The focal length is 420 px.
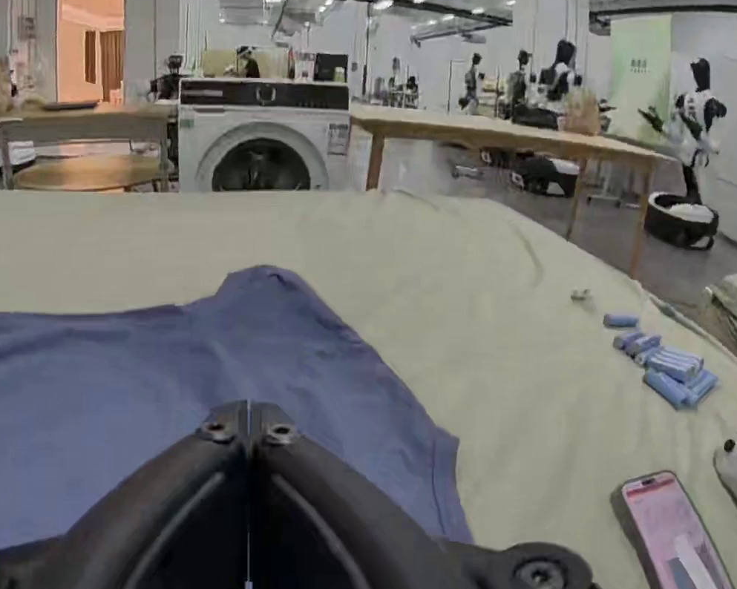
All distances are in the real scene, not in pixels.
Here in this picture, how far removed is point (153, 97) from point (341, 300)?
2546mm

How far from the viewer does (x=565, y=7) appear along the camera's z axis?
16.919ft

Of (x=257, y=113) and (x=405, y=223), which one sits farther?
(x=257, y=113)

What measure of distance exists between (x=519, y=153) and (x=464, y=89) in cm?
280.3

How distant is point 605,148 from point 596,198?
3.017 metres

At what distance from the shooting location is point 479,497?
308 millimetres

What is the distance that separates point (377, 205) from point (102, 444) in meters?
0.780

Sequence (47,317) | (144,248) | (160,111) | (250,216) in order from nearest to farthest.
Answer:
(47,317), (144,248), (250,216), (160,111)

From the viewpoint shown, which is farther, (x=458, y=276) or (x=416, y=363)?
(x=458, y=276)

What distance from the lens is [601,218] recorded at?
11.739 feet

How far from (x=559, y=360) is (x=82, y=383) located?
0.513m

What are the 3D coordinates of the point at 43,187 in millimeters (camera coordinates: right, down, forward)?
(-1248, -388, 1255)

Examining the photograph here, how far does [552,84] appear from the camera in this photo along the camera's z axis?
3.680 m

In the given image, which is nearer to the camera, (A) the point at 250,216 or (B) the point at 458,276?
(B) the point at 458,276

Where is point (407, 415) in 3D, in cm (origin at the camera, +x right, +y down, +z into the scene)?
(3.8, 10.7, 37.1)

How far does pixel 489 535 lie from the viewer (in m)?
0.278

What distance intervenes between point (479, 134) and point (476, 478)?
1.391m

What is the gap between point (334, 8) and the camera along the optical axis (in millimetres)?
6674

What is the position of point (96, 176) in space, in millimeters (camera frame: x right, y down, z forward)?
(-1112, -472, 1433)

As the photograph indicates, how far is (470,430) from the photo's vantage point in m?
0.373

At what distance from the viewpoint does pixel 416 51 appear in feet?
23.308

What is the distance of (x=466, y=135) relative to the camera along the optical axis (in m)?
1.460

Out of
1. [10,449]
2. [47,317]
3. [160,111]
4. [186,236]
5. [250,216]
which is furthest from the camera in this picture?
[160,111]
